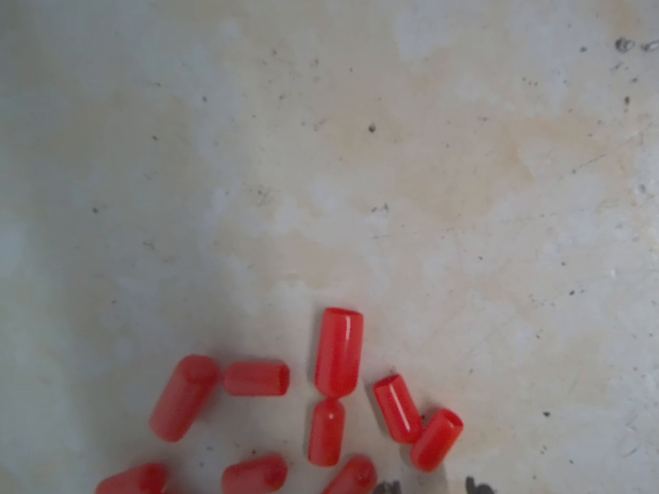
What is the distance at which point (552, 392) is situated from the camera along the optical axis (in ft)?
0.290

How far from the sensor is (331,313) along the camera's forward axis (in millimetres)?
102

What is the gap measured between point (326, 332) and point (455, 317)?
35 millimetres

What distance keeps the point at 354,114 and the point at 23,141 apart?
0.313ft

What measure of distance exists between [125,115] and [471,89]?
0.096 metres

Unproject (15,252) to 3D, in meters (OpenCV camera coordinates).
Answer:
(-0.088, 0.002, 0.134)

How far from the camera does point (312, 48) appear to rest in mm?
107

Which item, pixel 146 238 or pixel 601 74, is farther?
pixel 146 238

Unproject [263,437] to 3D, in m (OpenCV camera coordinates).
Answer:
(-0.018, 0.052, 0.112)

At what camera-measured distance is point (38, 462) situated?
5.26 inches

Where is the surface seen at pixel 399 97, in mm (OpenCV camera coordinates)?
(19, -37, 100)

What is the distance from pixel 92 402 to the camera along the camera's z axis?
0.419 ft

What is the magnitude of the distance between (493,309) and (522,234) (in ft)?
0.067

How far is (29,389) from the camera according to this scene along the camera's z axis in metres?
0.134

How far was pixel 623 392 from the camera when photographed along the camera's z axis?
8.3 cm

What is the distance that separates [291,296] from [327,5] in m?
0.073

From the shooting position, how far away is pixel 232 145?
11.4 cm

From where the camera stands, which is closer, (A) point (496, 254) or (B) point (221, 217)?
(A) point (496, 254)

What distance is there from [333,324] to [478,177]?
5.4cm

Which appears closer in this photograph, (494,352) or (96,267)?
(494,352)

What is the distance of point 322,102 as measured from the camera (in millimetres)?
106
